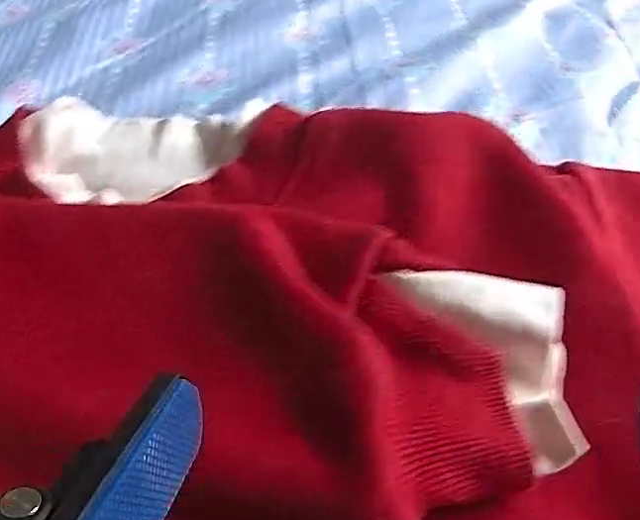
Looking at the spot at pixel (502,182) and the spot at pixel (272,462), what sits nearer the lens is the spot at pixel (272,462).
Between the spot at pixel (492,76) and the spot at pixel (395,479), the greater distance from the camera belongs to the spot at pixel (492,76).
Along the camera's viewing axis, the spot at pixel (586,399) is 17 cm out.
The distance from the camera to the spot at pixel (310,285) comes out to 18 cm.
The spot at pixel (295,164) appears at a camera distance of 23 cm.
